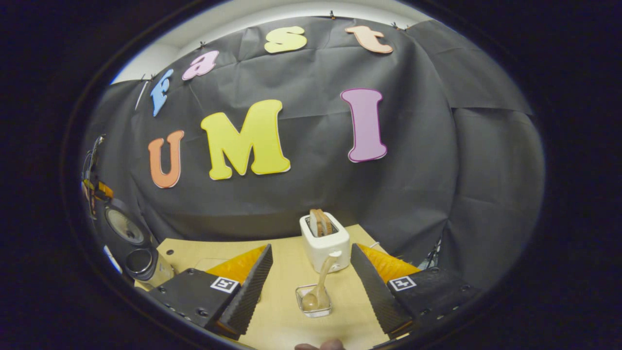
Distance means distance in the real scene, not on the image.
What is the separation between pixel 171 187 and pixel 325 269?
808 millimetres

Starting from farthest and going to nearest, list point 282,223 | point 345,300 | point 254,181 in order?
point 282,223 > point 254,181 > point 345,300

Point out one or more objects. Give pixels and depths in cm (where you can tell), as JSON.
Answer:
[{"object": "white chopstick holder", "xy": [324, 241], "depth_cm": 41.3}, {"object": "table", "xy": [282, 311]}, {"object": "small clear dish", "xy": [314, 308]}, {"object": "rice cooker", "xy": [140, 262]}, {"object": "wooden spoon", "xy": [320, 281]}]

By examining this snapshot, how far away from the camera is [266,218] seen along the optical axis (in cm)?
63.1

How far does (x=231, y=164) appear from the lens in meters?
0.56

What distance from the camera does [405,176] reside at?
21.61 inches

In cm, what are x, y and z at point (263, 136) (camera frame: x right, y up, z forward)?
(-15.6, 21.1, 52.4)

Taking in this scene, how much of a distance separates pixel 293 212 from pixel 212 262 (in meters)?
0.44

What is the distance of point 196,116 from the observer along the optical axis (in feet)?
1.66

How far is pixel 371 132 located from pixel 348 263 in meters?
0.51

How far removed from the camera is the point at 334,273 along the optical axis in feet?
1.45

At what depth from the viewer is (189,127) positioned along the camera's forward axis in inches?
20.52

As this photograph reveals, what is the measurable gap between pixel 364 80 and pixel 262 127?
17.45 inches

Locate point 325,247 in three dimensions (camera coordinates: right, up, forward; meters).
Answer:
(0.048, -0.172, 0.394)

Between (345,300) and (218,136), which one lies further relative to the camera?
(218,136)

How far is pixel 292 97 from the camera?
1.605 ft

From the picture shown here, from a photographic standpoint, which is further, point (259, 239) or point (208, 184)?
point (259, 239)

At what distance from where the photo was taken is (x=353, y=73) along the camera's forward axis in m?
0.45
